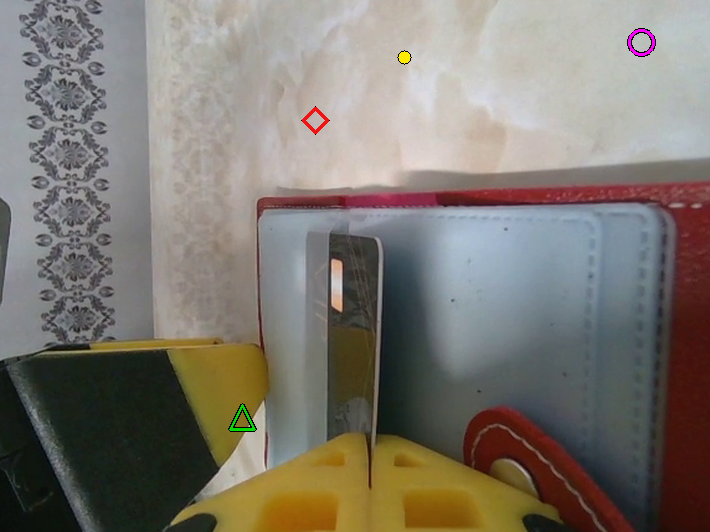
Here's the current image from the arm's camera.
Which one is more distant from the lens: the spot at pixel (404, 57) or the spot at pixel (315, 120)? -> The spot at pixel (315, 120).
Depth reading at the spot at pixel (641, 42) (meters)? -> 0.061m.
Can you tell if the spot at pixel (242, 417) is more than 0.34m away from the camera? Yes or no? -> No.
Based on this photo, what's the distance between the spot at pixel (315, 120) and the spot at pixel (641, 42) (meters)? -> 0.100m.
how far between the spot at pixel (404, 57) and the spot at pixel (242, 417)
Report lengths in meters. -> 0.106m.
